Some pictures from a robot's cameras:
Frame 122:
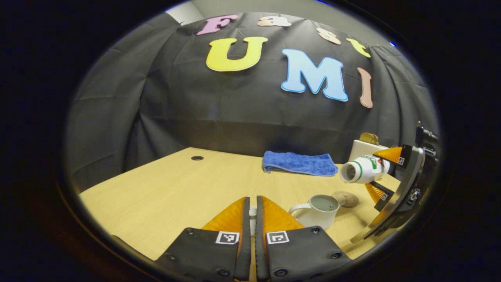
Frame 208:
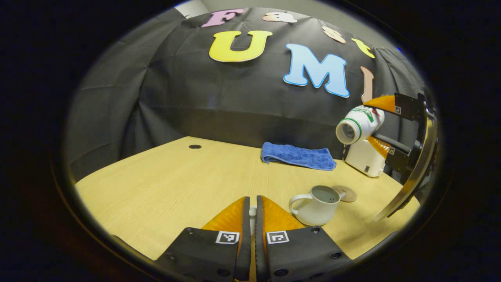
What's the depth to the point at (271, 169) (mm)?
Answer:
Depth: 419mm.
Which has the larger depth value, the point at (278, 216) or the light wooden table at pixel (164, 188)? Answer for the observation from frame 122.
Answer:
The light wooden table at pixel (164, 188) is further away.
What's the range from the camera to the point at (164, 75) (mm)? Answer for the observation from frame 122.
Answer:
About 568mm from the camera.
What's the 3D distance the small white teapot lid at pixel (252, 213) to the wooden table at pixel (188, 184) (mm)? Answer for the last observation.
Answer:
About 227mm apart.
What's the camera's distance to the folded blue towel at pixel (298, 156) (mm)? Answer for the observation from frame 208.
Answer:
About 511mm from the camera.
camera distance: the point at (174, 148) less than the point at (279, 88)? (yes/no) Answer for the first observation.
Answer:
no
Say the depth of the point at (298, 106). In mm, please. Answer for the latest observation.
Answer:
About 575mm.
